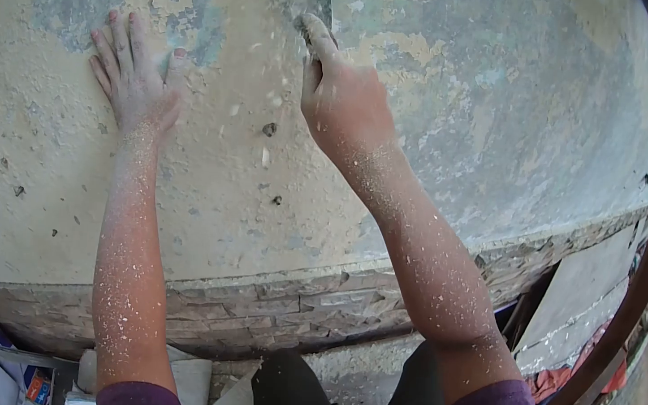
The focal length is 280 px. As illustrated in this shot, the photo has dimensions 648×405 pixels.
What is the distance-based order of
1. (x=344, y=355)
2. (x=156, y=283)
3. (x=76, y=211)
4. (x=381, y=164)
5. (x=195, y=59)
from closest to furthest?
(x=381, y=164)
(x=156, y=283)
(x=195, y=59)
(x=76, y=211)
(x=344, y=355)

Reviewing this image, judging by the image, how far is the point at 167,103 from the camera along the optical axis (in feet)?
0.801

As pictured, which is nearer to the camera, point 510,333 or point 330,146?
point 330,146

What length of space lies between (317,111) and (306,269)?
46.5 centimetres

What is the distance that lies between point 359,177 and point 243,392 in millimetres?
816

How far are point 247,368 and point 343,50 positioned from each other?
38.21 inches

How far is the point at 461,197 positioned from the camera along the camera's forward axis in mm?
522

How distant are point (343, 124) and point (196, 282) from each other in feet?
1.752

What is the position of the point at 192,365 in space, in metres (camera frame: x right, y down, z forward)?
(-0.454, 0.574, 0.768)

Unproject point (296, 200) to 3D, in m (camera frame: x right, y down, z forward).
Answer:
(-0.045, -0.003, 0.450)

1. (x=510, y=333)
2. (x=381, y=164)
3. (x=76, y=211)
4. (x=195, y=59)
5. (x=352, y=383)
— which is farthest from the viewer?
(x=510, y=333)

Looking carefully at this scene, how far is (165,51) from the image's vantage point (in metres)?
0.233

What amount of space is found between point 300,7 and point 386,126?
0.140m

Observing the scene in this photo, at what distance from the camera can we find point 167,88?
24.0 centimetres

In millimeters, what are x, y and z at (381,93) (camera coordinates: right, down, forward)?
(49, -90, 212)

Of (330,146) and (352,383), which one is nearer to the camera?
(330,146)

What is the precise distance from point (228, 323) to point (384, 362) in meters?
0.565

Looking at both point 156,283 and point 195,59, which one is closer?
point 156,283

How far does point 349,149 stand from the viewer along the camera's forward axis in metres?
0.204

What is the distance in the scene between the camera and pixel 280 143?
36.3 centimetres

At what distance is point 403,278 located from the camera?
23.0cm

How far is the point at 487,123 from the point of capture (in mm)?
392

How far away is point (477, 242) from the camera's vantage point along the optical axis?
66.8 cm
